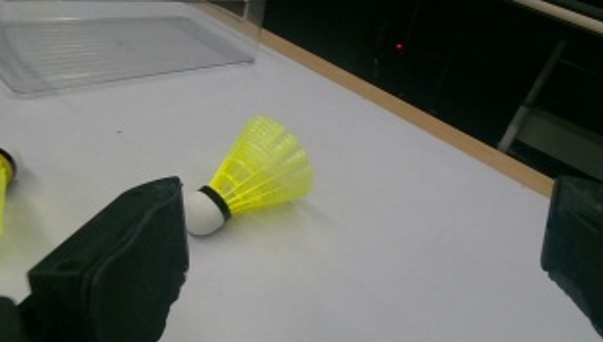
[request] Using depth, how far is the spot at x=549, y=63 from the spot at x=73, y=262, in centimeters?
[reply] about 169.9 centimeters
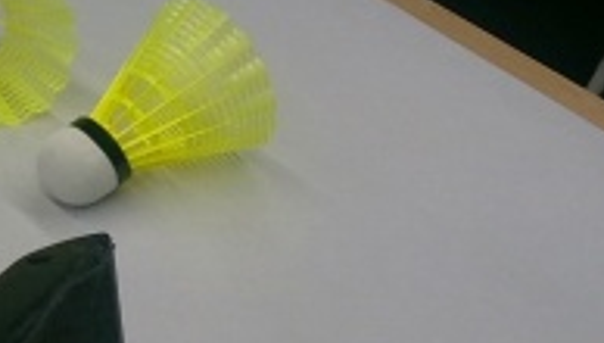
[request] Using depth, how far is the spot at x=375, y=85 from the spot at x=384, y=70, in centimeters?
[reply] about 2.3 centimeters
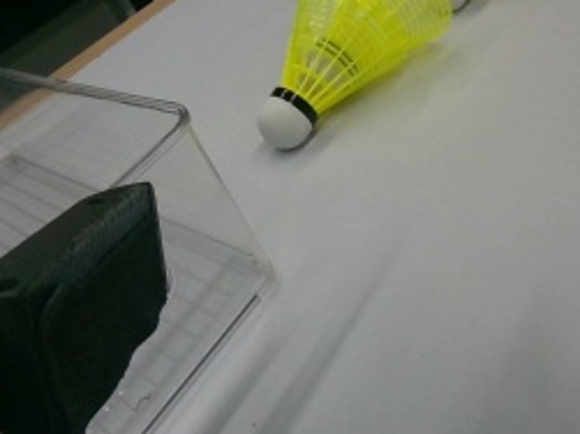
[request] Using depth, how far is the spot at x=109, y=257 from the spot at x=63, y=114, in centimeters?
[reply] about 15.8 centimeters
